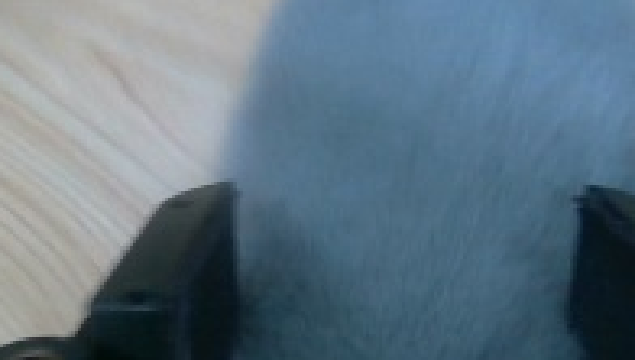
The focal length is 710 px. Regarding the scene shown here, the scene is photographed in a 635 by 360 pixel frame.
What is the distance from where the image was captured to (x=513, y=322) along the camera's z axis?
0.361ft

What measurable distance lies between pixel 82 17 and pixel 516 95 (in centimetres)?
10.7

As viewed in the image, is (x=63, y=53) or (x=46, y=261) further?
(x=63, y=53)

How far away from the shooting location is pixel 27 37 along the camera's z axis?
0.175 metres

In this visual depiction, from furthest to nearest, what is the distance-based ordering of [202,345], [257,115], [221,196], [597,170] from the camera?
1. [257,115]
2. [597,170]
3. [221,196]
4. [202,345]

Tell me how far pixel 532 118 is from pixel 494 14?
0.113ft

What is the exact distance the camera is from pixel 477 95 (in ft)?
0.482

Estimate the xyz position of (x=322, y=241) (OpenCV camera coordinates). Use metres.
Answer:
(0.001, 0.011, 0.125)

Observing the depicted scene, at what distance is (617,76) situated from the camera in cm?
15.0

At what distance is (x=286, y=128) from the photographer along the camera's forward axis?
0.485ft

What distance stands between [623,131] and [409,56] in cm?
4.8

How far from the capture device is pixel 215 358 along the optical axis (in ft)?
0.288

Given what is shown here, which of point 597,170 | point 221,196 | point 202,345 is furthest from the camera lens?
point 597,170

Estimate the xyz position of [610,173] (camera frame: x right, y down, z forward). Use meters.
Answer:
(0.055, -0.001, 0.131)

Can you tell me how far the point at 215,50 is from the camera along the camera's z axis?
17.0cm

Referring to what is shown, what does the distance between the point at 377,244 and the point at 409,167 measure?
0.021 metres

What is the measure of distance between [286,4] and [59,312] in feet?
0.289

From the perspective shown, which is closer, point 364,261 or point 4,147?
point 364,261

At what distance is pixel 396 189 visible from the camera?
13.2cm

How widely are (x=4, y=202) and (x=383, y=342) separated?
90mm

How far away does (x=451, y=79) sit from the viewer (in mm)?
152

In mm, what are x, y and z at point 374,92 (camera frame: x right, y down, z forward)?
(12, -19, 153)

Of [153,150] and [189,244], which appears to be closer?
[189,244]
